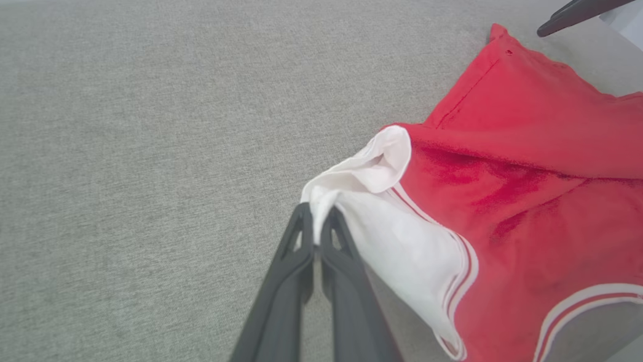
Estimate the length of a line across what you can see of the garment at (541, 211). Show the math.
Actual size ≈ 21.7 cm
Edges: (436, 106), (630, 301)
Size in the image = √((630 - 436)² + (301 - 106)²) = 275 px
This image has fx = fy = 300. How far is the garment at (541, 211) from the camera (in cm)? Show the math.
Distance from the camera = focal length · actual size / size in the image = 300 · 21.7 / 275 = 23.7 cm
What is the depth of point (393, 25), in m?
0.347
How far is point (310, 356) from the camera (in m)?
0.172
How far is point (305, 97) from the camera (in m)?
0.258
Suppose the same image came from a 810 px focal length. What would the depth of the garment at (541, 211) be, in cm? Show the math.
Distance from the camera = focal length · actual size / size in the image = 810 · 21.7 / 275 = 63.9 cm
